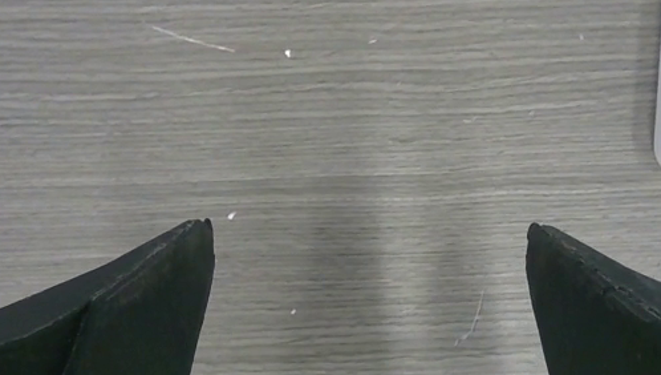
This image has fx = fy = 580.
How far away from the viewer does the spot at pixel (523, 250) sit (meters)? 0.23 m.
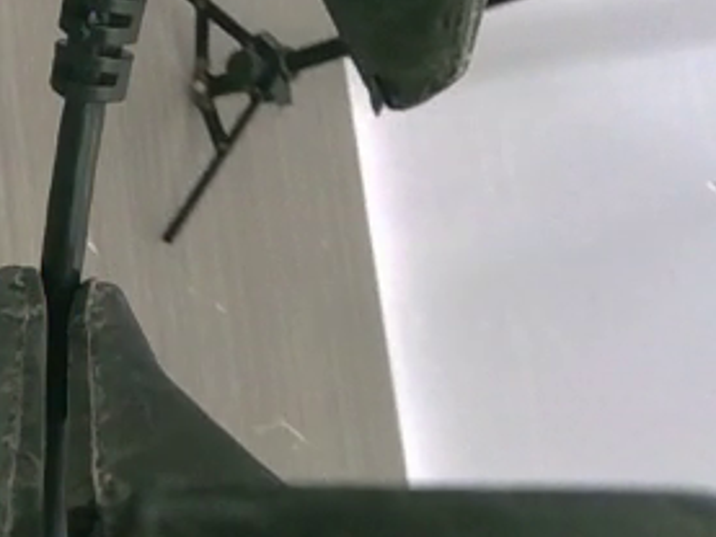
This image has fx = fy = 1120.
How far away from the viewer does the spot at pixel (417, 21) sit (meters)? 0.16 m.
